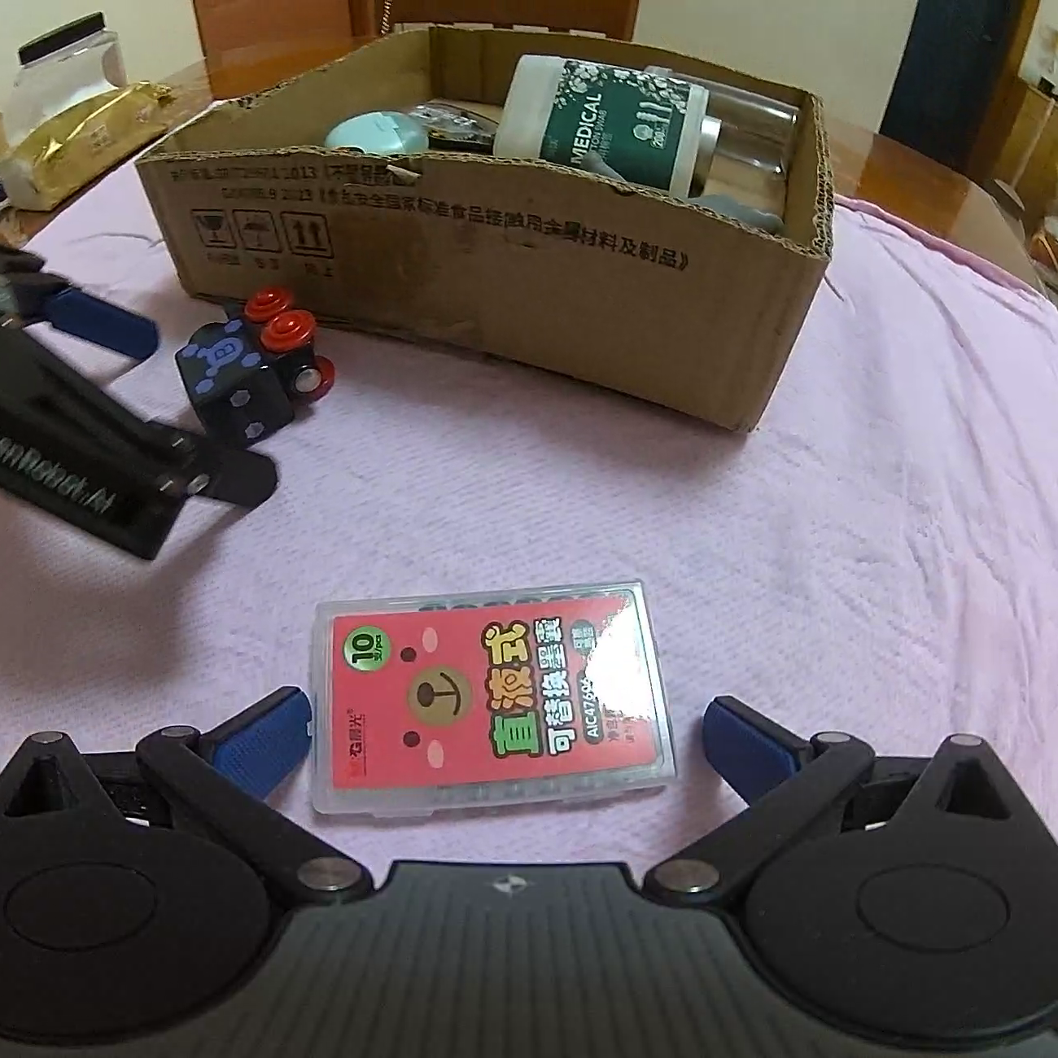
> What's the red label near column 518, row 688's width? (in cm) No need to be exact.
4 cm
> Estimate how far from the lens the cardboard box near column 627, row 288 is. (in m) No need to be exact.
0.16 m
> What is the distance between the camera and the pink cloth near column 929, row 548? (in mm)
175 mm
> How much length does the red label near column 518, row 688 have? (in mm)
81 mm
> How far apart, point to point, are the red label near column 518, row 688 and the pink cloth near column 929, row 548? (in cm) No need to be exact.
15 cm
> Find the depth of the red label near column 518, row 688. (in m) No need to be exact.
0.15 m
